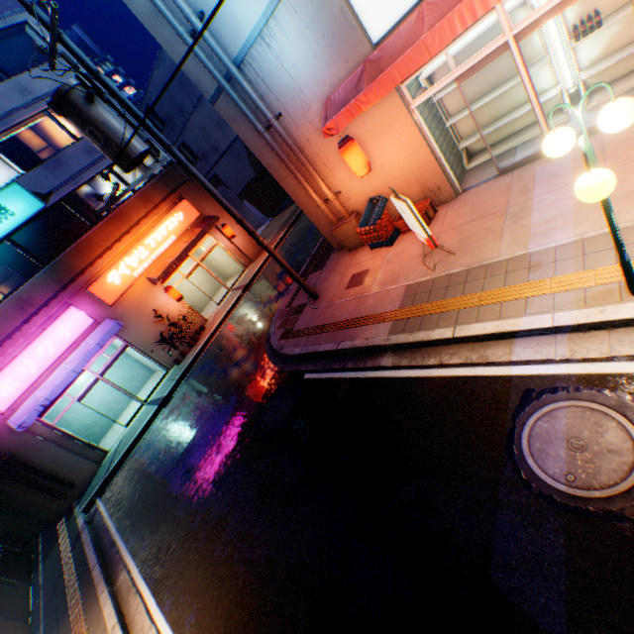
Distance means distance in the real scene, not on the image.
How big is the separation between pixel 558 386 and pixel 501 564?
2.09 metres

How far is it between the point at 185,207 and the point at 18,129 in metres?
7.12

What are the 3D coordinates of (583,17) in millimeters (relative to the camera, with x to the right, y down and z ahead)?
(5251, -5893, 6234)

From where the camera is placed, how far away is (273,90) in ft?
25.9

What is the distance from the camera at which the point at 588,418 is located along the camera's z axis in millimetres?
3480

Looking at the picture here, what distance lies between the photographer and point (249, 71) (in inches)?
307

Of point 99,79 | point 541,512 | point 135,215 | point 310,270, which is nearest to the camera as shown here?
point 541,512

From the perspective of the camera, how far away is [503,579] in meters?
3.10

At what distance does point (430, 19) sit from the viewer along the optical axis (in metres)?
5.32

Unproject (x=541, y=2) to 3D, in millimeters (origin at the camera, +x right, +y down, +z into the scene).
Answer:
(4438, -6221, 6270)

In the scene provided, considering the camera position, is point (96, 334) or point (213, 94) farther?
point (96, 334)

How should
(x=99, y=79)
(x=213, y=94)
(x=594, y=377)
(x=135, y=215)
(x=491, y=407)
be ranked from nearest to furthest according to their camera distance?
(x=594, y=377) < (x=491, y=407) < (x=99, y=79) < (x=213, y=94) < (x=135, y=215)

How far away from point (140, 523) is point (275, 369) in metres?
5.42

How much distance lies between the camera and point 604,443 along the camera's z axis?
326 centimetres

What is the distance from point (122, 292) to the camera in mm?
14945

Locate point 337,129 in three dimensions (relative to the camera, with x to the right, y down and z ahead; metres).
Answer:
(0.45, -4.15, 7.01)

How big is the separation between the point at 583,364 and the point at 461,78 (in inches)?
235

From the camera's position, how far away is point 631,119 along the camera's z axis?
288 centimetres

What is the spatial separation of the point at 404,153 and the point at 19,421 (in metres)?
15.9

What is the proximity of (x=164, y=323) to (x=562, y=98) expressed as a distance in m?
16.9

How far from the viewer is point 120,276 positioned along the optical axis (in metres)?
15.0

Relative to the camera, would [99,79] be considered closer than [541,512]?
No

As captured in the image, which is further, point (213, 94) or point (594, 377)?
point (213, 94)
